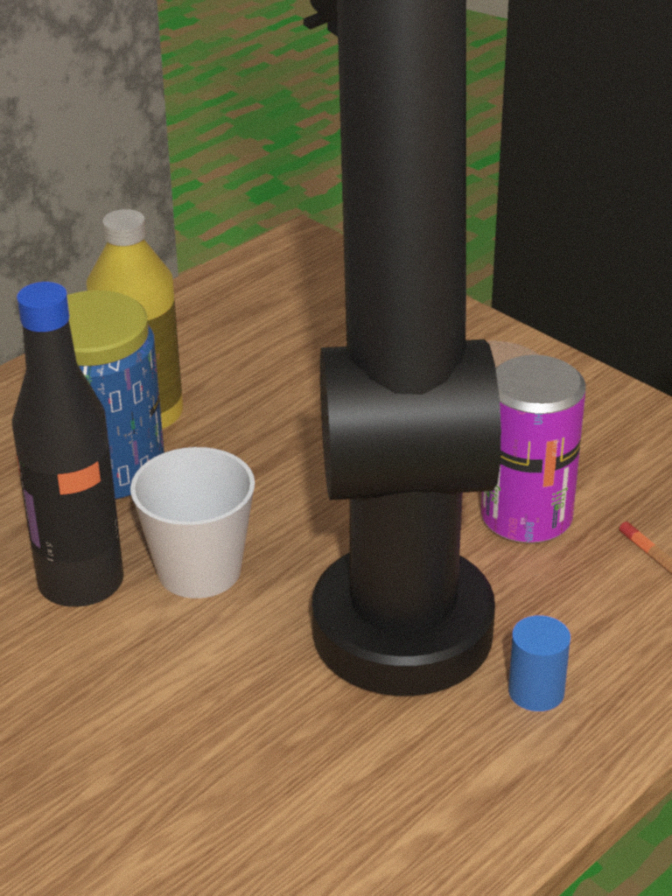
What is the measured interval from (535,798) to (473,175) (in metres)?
2.23

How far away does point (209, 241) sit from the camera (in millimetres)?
2930

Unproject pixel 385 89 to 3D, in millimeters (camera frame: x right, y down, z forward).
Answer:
(26, -192, 898)

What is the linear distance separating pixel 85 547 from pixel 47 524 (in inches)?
1.19

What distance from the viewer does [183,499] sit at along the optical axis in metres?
1.17

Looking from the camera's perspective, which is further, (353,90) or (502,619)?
(502,619)

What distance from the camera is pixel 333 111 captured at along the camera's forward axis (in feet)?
10.91

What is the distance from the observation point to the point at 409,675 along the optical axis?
105.5 centimetres

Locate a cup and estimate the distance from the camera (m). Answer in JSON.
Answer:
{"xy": [195, 497], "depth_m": 1.171}

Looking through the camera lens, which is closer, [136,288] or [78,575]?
[78,575]

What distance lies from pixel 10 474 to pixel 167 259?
552mm

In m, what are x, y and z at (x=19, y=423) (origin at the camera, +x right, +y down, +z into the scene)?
(-0.200, -0.015, 1.063)

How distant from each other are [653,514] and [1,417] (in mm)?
506

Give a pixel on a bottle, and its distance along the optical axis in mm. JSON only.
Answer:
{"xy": [64, 459], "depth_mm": 1064}

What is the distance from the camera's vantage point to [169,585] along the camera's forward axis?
3.762ft

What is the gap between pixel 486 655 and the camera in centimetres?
108.9

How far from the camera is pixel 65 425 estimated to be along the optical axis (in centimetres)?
105.4

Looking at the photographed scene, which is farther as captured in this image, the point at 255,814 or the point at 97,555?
the point at 97,555

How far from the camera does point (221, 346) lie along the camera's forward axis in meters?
1.39
